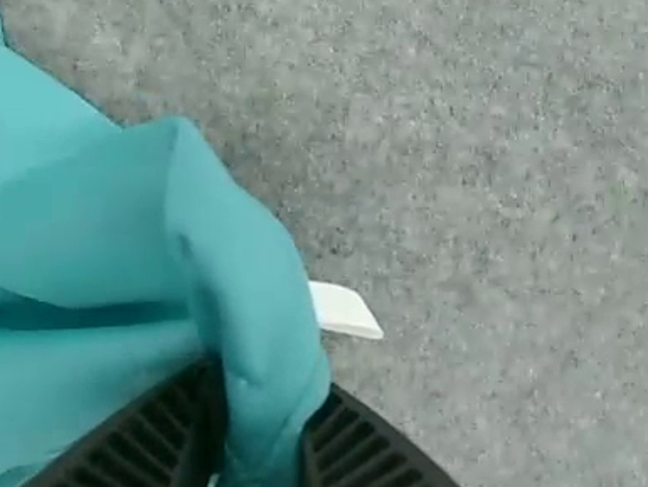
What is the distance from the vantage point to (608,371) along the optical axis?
1.289ft

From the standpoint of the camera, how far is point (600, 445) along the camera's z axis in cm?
38.2

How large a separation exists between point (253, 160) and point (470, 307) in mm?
124

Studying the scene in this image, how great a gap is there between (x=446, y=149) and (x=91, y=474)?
289 millimetres

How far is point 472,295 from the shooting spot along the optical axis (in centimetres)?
35.4

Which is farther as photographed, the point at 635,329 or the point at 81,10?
the point at 635,329

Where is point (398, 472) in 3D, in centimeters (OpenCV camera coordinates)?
(1.0, 3.1, 10.1)

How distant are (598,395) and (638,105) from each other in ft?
0.563

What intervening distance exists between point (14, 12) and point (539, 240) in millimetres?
258

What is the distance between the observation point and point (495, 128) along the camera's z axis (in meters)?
0.380

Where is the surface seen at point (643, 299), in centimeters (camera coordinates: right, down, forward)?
(17.3, 3.0, 41.5)

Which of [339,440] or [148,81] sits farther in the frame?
[148,81]

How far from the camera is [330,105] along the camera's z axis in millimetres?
331

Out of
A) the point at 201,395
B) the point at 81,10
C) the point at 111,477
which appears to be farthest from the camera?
the point at 81,10

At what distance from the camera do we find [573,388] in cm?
37.9

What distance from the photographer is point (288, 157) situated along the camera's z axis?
0.315m

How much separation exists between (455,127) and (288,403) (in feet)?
0.882

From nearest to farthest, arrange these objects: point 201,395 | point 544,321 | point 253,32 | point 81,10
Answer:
point 201,395, point 81,10, point 253,32, point 544,321

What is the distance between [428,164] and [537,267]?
0.260 feet

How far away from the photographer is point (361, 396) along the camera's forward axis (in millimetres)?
313

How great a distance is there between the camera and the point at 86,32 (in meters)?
0.280

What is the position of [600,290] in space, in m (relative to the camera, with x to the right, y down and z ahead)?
(0.144, 0.025, 0.399)

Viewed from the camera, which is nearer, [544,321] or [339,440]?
[339,440]
